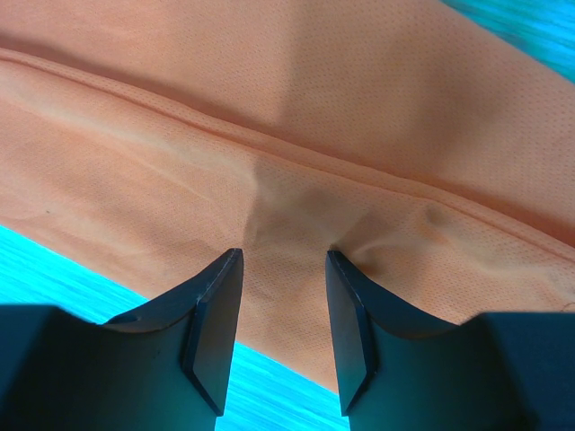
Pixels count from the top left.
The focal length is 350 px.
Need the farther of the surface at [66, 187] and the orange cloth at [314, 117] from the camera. The surface at [66, 187]
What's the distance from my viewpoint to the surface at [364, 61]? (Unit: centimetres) 11.1 centimetres
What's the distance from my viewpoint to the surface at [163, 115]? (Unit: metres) 0.144 metres
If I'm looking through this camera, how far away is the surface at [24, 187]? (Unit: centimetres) 19.0 centimetres
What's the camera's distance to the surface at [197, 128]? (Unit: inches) 5.6 inches
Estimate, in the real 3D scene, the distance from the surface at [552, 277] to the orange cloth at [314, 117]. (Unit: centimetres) 9.7 centimetres
